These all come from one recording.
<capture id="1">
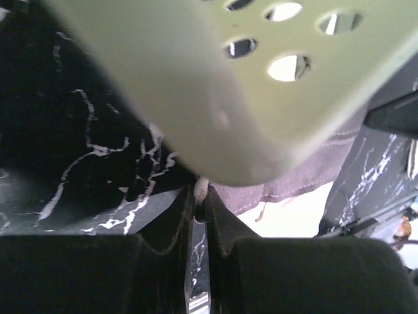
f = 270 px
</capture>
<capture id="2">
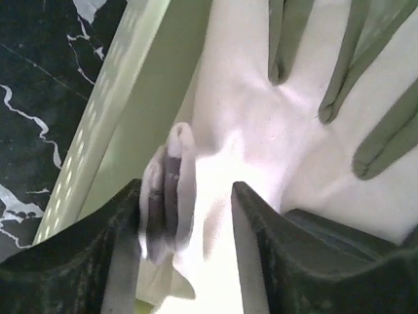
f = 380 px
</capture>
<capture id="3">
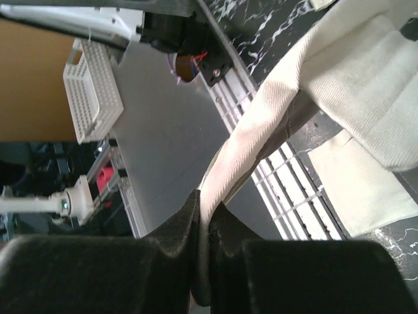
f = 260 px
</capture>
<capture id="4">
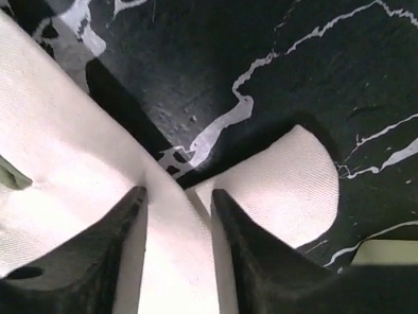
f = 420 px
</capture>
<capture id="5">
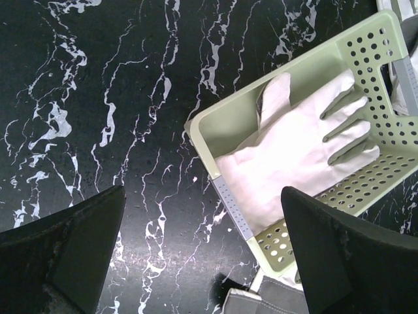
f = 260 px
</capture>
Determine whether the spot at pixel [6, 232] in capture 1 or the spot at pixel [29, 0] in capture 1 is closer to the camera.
The spot at pixel [29, 0] in capture 1

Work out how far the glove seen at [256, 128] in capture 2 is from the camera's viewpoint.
18.9 cm

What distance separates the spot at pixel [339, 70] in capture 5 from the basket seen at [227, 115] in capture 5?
19.5 cm

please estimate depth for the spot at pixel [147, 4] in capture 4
11.7 cm

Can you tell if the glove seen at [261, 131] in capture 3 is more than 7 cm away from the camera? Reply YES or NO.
YES

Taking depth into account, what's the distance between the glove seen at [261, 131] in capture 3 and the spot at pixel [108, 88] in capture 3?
77.9 cm

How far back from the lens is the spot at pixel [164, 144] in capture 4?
14.6 cm

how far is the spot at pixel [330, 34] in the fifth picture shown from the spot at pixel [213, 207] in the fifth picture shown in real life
31.0 cm

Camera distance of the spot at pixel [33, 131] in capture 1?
9.6 cm

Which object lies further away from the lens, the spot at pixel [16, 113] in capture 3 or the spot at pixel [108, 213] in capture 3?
The spot at pixel [108, 213] in capture 3

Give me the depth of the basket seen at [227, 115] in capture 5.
33.9 cm

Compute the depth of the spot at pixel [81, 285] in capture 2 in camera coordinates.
6.3 cm

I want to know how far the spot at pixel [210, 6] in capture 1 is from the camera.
11.1 cm

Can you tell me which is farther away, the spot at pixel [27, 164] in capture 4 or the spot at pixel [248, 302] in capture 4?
The spot at pixel [27, 164] in capture 4

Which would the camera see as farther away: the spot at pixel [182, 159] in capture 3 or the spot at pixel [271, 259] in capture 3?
The spot at pixel [182, 159] in capture 3

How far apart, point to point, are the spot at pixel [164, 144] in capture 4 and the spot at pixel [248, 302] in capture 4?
8.8 cm

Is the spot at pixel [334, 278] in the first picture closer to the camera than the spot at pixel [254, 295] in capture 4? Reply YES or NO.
YES

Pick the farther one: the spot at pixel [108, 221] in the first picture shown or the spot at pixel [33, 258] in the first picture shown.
The spot at pixel [108, 221] in the first picture shown

